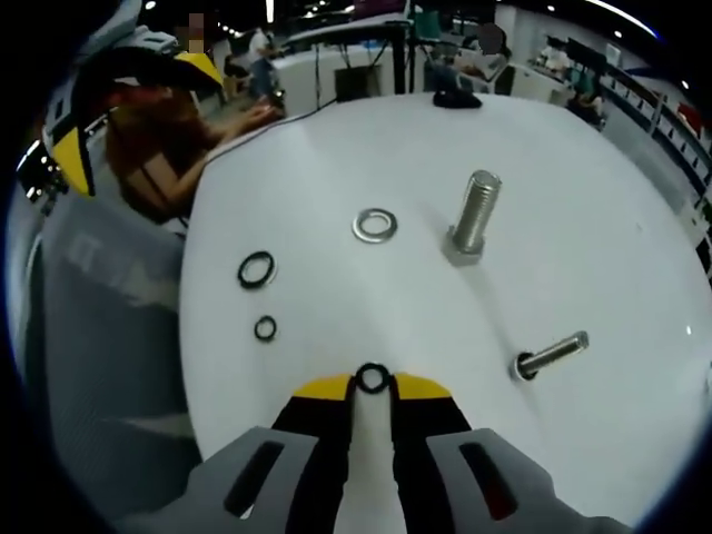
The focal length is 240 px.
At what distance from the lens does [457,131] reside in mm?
281

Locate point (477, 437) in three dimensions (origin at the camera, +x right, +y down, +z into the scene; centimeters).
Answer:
(3.3, 4.8, 5.0)

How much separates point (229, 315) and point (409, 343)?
0.130 m

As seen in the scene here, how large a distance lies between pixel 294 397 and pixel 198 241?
0.207 m

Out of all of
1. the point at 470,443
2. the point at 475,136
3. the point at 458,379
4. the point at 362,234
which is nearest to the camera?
the point at 470,443

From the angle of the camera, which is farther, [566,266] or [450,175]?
[450,175]

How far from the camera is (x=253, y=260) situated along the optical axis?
0.180 metres

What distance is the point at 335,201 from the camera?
0.209 m

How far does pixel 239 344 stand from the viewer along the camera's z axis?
142mm

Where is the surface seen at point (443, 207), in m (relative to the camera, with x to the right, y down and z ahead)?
(0.070, -0.057, 0.195)

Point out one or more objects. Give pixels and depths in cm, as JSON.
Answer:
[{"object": "large upright bolt", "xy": [473, 217], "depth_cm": 13.1}, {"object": "small upright bolt", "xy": [551, 357], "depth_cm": 8.7}, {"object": "small washer", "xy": [264, 328], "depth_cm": 14.8}]

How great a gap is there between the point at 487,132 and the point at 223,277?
0.396 meters

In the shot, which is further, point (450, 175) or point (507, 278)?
point (450, 175)

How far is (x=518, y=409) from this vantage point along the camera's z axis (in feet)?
0.339

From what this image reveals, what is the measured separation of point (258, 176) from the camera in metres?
0.250

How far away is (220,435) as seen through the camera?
10.6 centimetres

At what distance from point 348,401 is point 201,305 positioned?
0.152 metres

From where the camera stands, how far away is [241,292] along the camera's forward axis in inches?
6.50
